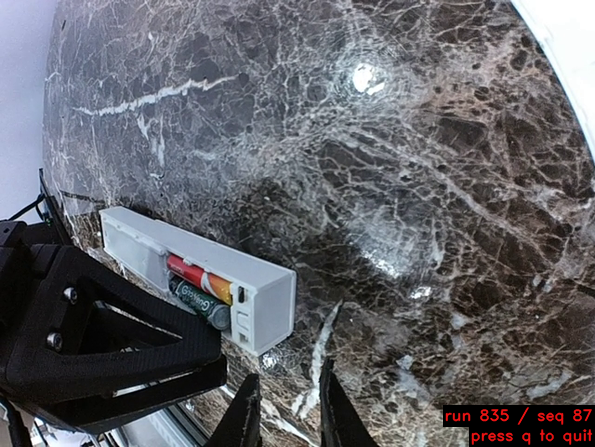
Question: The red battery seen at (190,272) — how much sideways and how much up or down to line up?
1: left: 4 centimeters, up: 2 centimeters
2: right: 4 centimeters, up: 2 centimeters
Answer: 1: left: 4 centimeters, up: 2 centimeters

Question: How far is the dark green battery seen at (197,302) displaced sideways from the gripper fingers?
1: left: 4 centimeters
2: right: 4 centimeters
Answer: 1: left: 4 centimeters

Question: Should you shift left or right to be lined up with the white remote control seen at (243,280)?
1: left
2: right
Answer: 1: left

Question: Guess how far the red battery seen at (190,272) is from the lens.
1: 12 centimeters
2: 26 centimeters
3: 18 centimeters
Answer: 1: 12 centimeters

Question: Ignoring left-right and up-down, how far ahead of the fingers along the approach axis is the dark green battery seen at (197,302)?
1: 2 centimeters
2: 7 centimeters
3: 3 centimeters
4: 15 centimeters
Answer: 3: 3 centimeters

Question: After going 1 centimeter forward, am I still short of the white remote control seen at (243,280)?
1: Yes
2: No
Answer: 1: Yes

